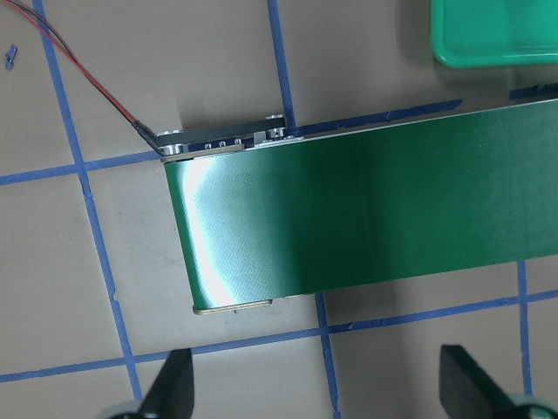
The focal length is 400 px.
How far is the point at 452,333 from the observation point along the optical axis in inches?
19.28

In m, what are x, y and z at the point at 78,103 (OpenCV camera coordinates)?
(-0.220, -0.116, 0.436)

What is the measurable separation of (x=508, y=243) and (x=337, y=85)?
0.23 meters

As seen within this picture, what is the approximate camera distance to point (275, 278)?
1.310 feet

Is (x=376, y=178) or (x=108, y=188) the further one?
(x=108, y=188)

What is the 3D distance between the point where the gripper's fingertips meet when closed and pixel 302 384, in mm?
376

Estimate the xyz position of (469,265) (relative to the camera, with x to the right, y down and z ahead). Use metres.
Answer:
(0.185, 0.054, 0.397)

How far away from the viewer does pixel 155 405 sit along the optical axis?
0.11 metres

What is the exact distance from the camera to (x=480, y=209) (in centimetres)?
38.7

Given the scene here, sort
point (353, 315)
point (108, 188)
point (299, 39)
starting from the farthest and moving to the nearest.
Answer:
1. point (353, 315)
2. point (108, 188)
3. point (299, 39)

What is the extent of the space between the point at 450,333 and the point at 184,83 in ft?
1.39

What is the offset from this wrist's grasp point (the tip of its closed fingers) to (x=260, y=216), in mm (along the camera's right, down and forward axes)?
(-33, -53, 227)

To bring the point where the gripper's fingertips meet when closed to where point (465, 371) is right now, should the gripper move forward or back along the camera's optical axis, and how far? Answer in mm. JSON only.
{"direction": "back", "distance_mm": 36}

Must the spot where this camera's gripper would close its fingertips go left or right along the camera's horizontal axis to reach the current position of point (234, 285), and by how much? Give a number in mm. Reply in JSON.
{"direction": "left", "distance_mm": 58}

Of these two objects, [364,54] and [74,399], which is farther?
[74,399]

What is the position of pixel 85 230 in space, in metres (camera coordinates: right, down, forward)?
(-0.225, 0.023, 0.462)

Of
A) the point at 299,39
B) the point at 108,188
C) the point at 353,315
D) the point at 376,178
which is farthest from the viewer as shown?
the point at 353,315

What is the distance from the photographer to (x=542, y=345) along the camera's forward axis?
49.3 cm

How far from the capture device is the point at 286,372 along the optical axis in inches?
19.61

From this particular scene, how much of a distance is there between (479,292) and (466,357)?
1.287 ft

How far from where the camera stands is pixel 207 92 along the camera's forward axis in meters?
0.43

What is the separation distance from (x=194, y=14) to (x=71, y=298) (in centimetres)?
35.2

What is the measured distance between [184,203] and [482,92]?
33.6cm

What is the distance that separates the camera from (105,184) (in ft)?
1.48

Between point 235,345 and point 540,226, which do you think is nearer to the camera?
point 540,226

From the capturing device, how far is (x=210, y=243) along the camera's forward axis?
393 mm

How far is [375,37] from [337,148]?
0.14m
